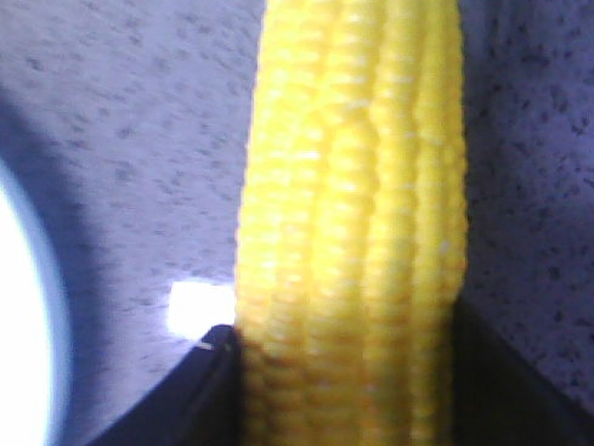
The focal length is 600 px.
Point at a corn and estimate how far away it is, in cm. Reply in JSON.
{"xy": [349, 271], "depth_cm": 9.9}
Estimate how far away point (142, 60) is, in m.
0.184
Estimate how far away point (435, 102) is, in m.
0.108
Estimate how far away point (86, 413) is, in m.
0.190
